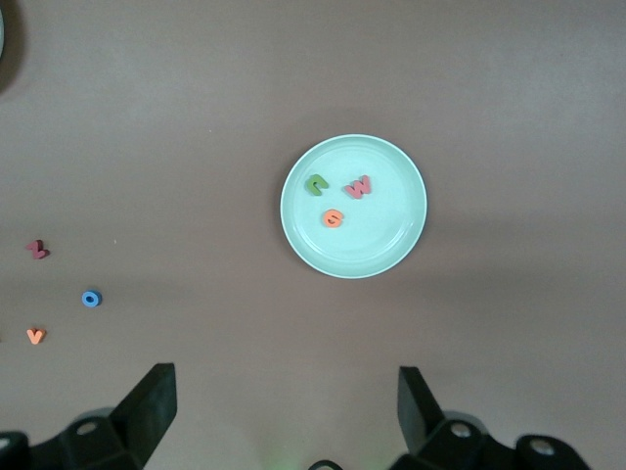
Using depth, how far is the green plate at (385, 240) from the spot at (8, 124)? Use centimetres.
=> 54.3cm
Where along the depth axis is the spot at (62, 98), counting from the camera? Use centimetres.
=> About 50.2cm.
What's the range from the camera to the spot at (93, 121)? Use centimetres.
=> Maybe 51.0cm.
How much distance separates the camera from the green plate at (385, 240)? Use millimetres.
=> The depth is 546mm.
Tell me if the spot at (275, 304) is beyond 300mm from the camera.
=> yep
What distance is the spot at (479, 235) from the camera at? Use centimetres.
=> Its depth is about 55.0cm.
